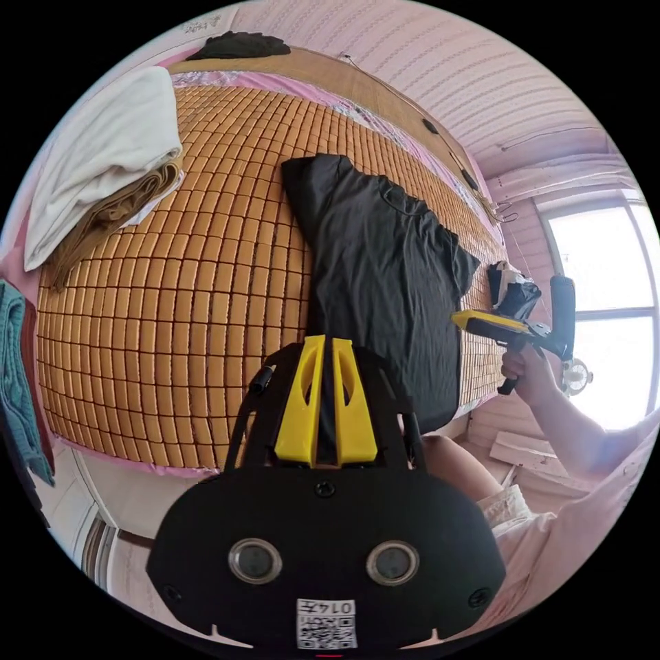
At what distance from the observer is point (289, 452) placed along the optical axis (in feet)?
0.20

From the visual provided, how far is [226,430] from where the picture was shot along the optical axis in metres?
0.23

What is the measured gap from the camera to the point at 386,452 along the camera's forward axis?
6.0 cm

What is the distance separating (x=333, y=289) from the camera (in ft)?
1.01

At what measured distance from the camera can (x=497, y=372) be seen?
74.1 cm

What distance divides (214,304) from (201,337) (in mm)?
47

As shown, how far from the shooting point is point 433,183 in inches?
20.99

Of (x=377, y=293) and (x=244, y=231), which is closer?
(x=244, y=231)

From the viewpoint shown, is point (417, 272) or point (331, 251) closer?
point (331, 251)

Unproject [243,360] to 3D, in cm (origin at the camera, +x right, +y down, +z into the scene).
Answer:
(-12.2, 3.2, 24.8)

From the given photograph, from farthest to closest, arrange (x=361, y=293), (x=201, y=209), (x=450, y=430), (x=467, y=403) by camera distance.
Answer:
(x=450, y=430), (x=467, y=403), (x=361, y=293), (x=201, y=209)

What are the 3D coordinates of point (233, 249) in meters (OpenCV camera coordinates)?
(-0.141, -0.125, 0.240)

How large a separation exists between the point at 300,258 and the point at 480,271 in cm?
81.3

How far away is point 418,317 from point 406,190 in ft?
1.25

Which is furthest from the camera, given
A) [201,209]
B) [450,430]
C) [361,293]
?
[450,430]

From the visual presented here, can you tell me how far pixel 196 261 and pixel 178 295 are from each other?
5.2cm

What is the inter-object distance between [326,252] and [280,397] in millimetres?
279

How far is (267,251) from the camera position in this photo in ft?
0.86

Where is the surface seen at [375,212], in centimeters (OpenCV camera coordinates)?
(9.3, -26.9, 36.4)

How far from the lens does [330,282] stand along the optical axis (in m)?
0.30

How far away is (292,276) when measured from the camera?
28.2 cm

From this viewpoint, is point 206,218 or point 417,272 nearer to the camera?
point 206,218

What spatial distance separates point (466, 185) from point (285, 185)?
1.18 metres
